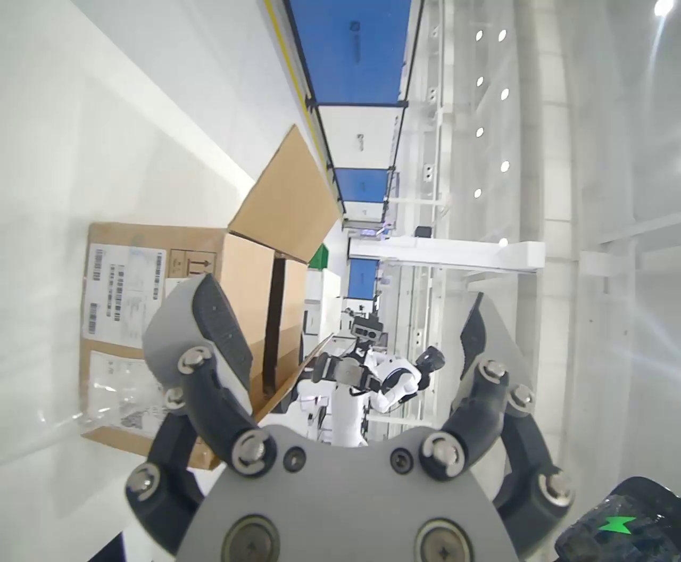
Q: Looking at this photo, what's the depth of the box at 239,288 (centimetres)?
A: Maybe 27.0 cm.
Q: the camera and point 239,90 less than 360 cm apart? Write 1 for yes and 0 for no.
A: 1
Q: Which is closer: point 346,22, point 126,190?
A: Point 126,190 is closest.
Q: Can you tell how far point 210,109 is from the camera (centimetres)?
A: I'd estimate 130.3 cm.
Q: From the camera's viewpoint, is point 379,39 closer in than point 149,444? Write 1 for yes and 0 for no.
A: 0
